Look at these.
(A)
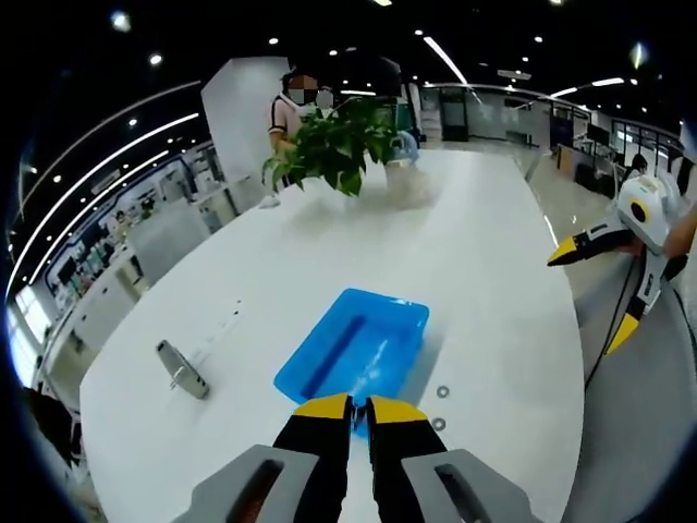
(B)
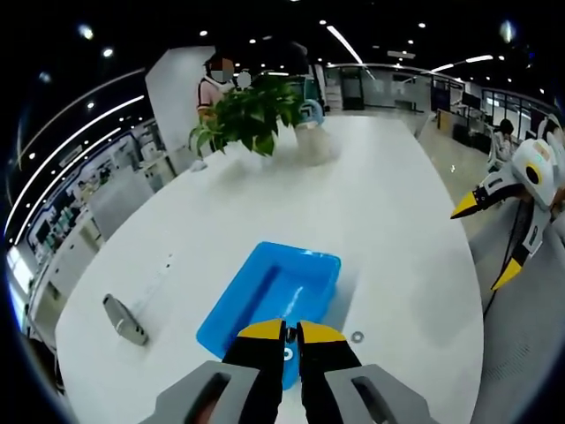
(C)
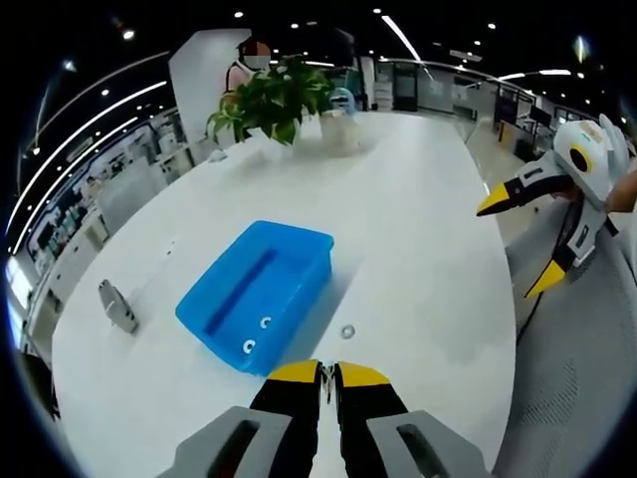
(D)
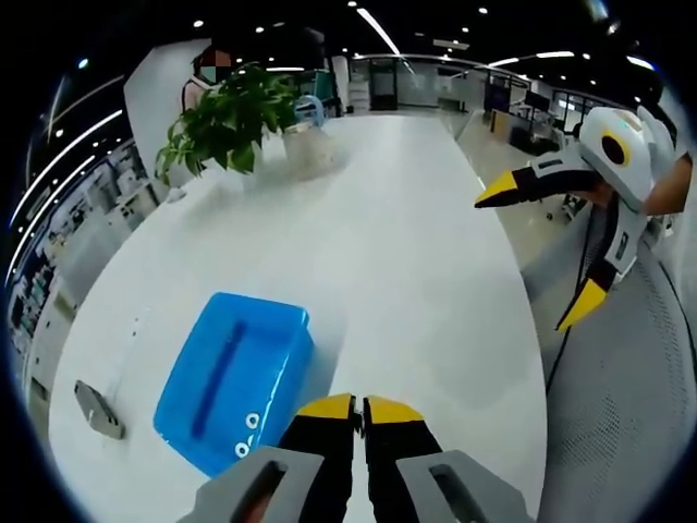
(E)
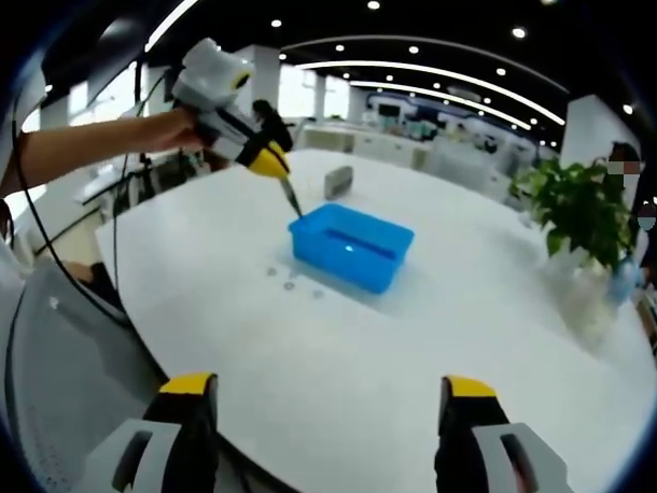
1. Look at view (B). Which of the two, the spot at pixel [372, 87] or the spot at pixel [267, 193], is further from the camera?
That's the spot at pixel [372, 87].
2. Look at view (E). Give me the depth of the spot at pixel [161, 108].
That's 55.9 inches.
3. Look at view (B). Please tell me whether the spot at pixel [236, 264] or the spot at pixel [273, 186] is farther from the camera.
The spot at pixel [273, 186] is farther.
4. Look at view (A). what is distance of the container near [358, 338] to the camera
Maybe 12.4 inches.
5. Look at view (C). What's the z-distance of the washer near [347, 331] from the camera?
Around 8.3 inches.
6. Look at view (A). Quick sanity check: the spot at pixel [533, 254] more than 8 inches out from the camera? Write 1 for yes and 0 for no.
1
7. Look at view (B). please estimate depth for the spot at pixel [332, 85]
Close to 178.7 inches.
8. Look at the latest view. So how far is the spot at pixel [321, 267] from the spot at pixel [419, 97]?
Somewhere around 211.3 inches.
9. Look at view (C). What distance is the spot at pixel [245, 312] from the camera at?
Roughly 9.3 inches from the viewpoint.
